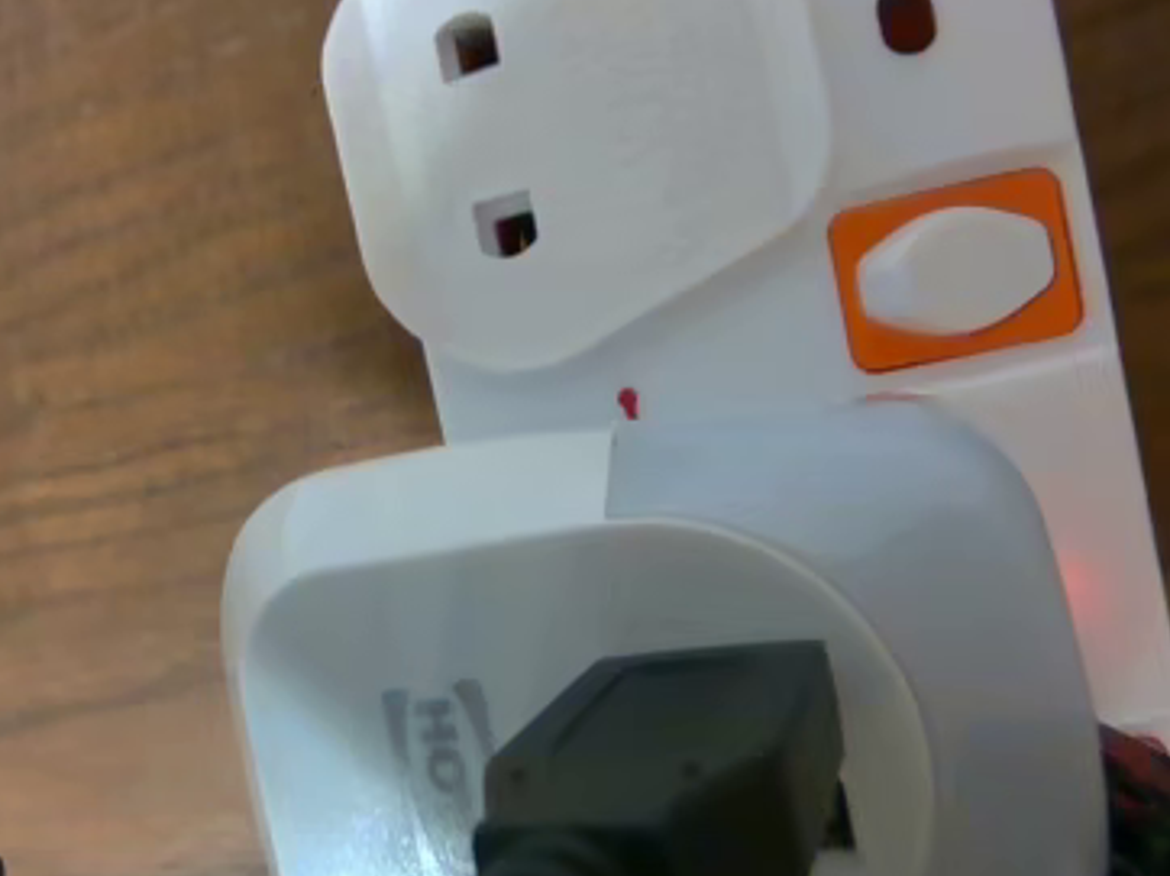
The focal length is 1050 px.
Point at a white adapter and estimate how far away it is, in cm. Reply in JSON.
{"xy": [699, 92], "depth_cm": 9.5}
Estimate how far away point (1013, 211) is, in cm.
9.4
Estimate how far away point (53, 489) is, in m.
0.164
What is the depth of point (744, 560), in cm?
7.1
